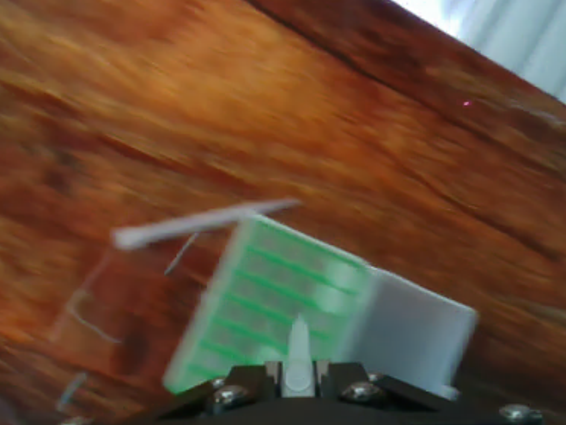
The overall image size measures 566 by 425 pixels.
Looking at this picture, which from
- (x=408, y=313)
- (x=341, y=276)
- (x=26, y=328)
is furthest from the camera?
(x=26, y=328)

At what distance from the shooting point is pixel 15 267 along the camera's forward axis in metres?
0.563

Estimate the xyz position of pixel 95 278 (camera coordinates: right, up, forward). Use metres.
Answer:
(-0.152, -0.053, 0.566)

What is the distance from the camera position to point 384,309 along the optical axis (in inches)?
18.66

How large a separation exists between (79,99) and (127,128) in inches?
1.73

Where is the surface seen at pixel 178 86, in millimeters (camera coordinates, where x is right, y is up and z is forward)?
(-86, 104, 565)

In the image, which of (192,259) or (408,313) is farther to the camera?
(192,259)

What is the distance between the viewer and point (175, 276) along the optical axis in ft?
1.867

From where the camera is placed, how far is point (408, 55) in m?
0.573

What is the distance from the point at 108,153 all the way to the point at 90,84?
0.057m

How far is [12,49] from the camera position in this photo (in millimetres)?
558

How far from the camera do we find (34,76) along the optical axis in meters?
0.560

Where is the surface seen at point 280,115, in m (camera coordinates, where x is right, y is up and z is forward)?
(-0.002, 0.081, 0.570)

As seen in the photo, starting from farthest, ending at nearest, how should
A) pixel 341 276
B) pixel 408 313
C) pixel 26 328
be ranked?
pixel 26 328
pixel 408 313
pixel 341 276

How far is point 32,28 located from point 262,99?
19.3cm

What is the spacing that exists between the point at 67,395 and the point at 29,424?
0.037 metres

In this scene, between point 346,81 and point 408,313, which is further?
point 346,81

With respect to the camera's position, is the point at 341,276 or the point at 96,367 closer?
the point at 341,276

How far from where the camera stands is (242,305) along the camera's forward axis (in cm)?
43.9

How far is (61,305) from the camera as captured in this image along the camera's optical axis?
0.566 meters

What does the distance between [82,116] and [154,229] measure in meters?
0.108

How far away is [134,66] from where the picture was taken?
0.563 meters

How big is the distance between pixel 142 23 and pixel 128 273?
0.204 m
